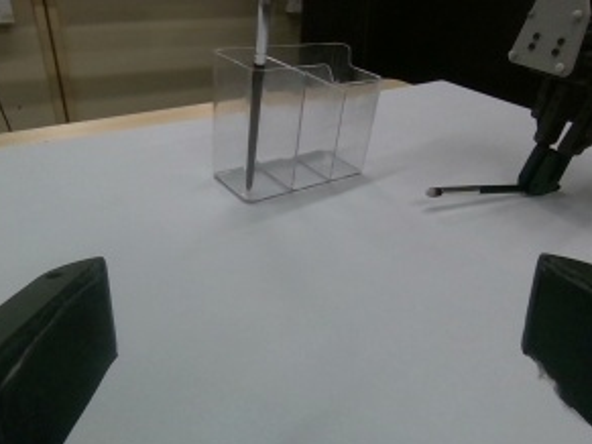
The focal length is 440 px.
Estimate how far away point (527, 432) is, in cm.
19.7
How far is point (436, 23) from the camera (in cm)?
126.3
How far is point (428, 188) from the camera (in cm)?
39.0
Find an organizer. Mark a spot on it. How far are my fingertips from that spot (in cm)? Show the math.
Where the fingertips would meet: at (312, 273), depth: about 11.4 cm
Organizer: at (320, 94), depth: about 32.3 cm
Ahead = object depth - fingertip depth = 32.3 - 11.4 = 20.9 cm
Right of the fingertips: about 2.3 cm
Down from the fingertips: about -11.7 cm
Total distance = sqrt(ahead^2 + right^2 + down^2) = sqrt(20.9^2 + 2.3^2 + (-11.7)^2) = 24.1 cm
